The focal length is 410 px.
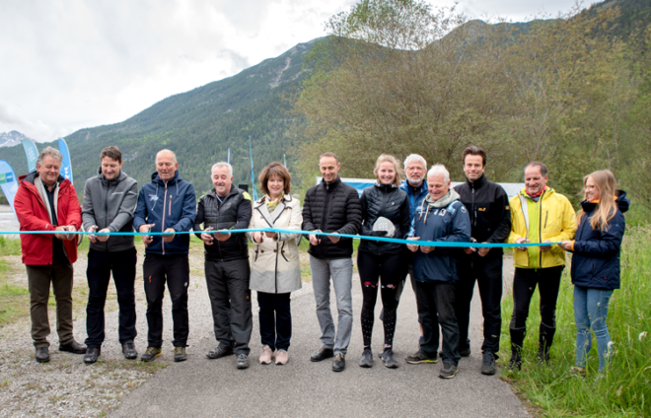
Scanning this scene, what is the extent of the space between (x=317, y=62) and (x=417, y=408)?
21.1 metres

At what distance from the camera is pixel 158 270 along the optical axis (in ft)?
13.9

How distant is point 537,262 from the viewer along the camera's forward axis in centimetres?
373

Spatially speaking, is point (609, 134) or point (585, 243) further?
point (609, 134)

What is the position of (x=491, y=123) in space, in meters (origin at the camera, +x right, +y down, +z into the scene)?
(6.77, -3.48, 16.56)

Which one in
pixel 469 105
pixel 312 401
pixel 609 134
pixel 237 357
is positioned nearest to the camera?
pixel 312 401

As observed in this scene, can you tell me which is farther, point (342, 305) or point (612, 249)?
point (342, 305)

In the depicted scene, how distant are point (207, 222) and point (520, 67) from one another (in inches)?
729

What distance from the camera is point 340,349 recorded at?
4113 mm

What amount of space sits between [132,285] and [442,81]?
15.4m

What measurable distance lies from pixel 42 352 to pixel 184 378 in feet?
5.14

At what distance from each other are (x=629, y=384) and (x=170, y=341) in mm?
4438

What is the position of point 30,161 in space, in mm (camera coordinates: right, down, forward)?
(-10416, -1687, 14328)

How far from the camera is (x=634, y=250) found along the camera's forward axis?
5.72 meters

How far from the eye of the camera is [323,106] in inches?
741

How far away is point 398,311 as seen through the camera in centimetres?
621

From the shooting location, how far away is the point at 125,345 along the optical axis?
4.24 m

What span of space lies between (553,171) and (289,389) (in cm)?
2005

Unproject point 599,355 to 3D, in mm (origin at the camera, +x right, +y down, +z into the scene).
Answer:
(2305, 1233, 3422)

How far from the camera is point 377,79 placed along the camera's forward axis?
17391 millimetres

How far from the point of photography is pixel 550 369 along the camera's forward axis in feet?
11.7

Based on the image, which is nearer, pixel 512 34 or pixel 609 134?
pixel 512 34

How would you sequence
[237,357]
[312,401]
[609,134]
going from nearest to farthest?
[312,401] → [237,357] → [609,134]
